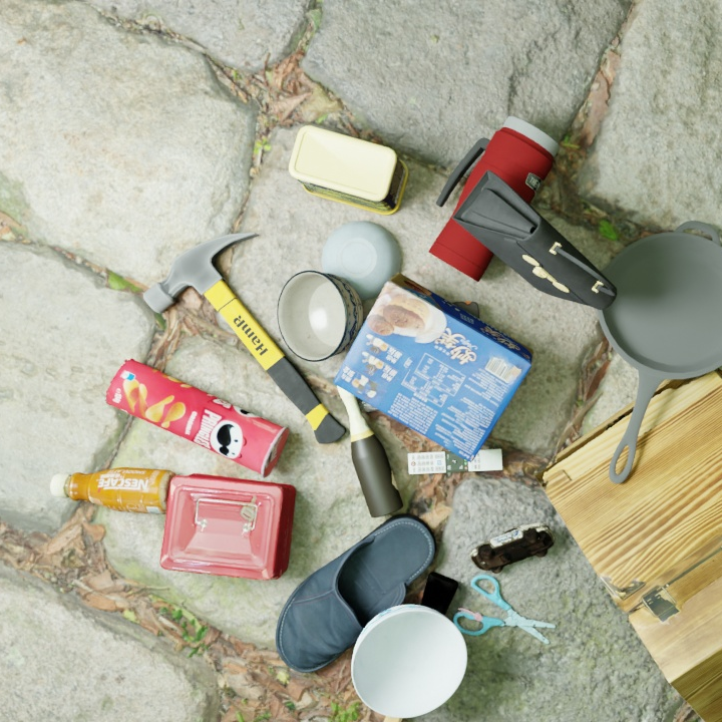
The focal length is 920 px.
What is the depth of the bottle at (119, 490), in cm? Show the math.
Opposite edges: (49, 484), (168, 491)
True span parallel to the image plane ≈ 15.9 cm
Apparent span = sqrt((168 - 49)^2 + (491 - 484)^2) = 119 px
Distance = focal length * true span / apparent span = 920 * 15.9 / 119 = 122.9 cm
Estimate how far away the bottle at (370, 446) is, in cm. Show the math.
Opposite edges: (345, 390), (388, 516)
True span parallel to the image plane ≈ 17.4 cm
Apparent span = sqrt((388 - 345)^2 + (516 - 390)^2) = 133 px
Distance = focal length * true span / apparent span = 920 * 17.4 / 133 = 120.4 cm
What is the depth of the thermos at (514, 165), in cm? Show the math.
Opposite edges: (533, 125), (443, 261)
True span parallel to the image plane ≈ 20.8 cm
Apparent span = sqrt((533 - 443)^2 + (261 - 125)^2) = 163 px
Distance = focal length * true span / apparent span = 920 * 20.8 / 163 = 117.4 cm
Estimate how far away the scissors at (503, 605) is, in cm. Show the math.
Opposite edges: (469, 585), (555, 626)
True span parallel to the image plane ≈ 12.6 cm
Apparent span = sqrt((555 - 469)^2 + (626 - 585)^2) = 95 px
Distance = focal length * true span / apparent span = 920 * 12.6 / 95 = 122.0 cm
